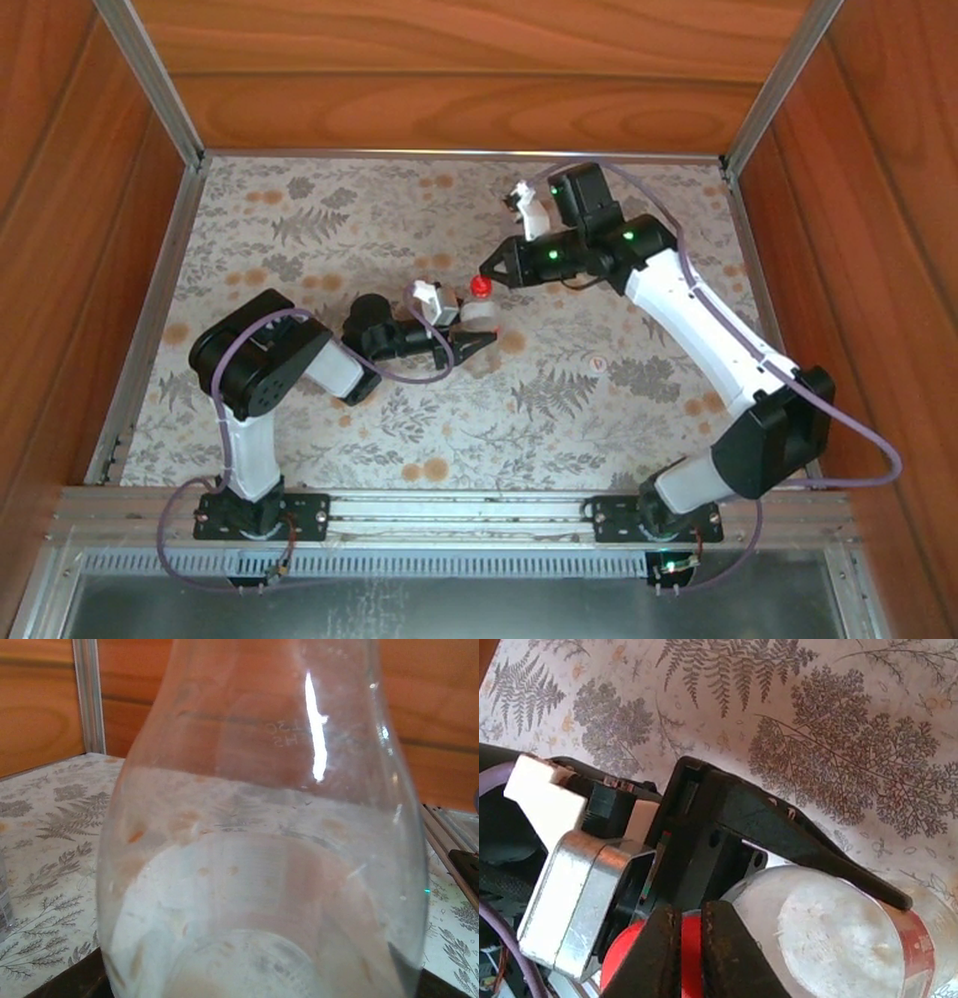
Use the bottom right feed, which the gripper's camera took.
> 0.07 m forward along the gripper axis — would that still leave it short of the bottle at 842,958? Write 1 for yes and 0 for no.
0
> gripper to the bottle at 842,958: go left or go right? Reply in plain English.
To bring the tool in line with the bottle at 842,958, nudge it right.
